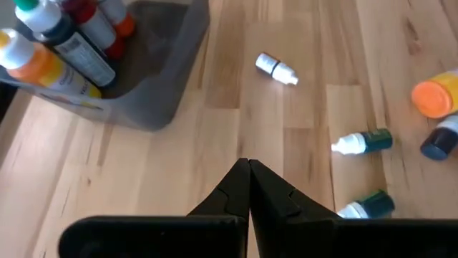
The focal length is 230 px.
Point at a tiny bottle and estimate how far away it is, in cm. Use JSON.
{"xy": [275, 68], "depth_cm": 23.8}
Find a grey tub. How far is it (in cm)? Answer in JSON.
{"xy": [143, 85], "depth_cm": 18.1}
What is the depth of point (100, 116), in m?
0.23
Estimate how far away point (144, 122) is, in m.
0.22
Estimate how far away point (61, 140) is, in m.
0.25
